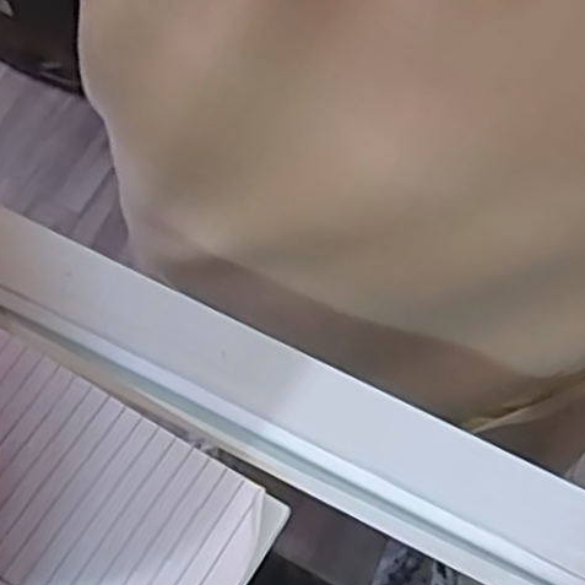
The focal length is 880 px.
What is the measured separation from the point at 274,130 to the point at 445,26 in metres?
0.07

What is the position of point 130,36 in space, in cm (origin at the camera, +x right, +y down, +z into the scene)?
(-4.6, -7.4, 26.3)

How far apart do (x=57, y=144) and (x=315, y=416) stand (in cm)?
137.5

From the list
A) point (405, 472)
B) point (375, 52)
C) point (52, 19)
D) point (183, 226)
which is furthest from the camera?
point (52, 19)

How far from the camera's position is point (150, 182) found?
0.34m

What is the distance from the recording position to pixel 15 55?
61.29 inches

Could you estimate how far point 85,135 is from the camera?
1569 mm

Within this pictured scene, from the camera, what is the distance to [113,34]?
271 mm

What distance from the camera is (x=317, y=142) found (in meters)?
0.25

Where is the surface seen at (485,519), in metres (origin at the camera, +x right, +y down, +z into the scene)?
(0.059, 0.069, 0.260)

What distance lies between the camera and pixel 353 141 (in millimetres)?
243

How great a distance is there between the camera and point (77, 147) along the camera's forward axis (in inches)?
61.39

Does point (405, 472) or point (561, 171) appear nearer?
point (561, 171)

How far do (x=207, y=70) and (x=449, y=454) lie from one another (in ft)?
0.44

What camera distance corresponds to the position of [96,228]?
1494mm

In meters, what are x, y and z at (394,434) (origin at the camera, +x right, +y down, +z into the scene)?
(0.032, 0.044, 0.267)

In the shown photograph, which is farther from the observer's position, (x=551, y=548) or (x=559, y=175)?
(x=551, y=548)

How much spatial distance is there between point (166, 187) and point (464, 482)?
0.15 metres

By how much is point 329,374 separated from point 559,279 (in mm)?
79

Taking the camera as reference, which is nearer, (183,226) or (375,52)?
(375,52)

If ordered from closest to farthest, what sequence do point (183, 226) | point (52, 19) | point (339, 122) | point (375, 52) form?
point (375, 52) → point (339, 122) → point (183, 226) → point (52, 19)

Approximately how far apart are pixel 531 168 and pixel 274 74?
0.07 meters

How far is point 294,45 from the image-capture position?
0.22 meters
